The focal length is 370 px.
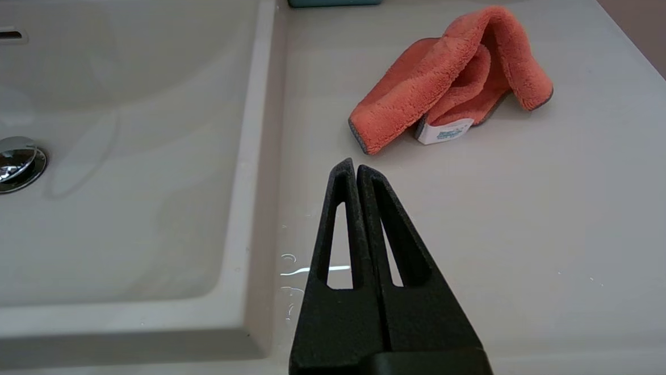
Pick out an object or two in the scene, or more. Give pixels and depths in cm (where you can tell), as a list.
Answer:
- towel [456,79]
- counter [535,221]: 27.9 cm

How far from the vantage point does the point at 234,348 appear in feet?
0.68

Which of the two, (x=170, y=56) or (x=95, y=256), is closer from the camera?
(x=95, y=256)

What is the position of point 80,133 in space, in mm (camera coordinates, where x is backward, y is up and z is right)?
(-411, 61, -287)

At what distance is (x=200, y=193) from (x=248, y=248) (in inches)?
6.06

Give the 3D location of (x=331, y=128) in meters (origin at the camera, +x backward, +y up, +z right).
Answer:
(-0.346, 0.055, -0.001)

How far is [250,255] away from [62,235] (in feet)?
0.75

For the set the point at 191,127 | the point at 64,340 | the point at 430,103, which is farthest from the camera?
the point at 191,127

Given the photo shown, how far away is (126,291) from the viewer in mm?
279

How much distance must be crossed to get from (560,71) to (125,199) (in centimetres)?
45.2

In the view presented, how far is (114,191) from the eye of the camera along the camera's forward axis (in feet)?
1.14

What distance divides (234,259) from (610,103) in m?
0.37

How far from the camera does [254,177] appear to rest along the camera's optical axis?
0.735 feet

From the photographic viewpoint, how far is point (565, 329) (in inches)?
9.10

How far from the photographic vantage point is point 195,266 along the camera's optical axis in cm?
28.8

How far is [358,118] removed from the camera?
29.6 centimetres

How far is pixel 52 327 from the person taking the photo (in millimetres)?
179

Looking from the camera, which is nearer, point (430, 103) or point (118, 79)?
point (430, 103)
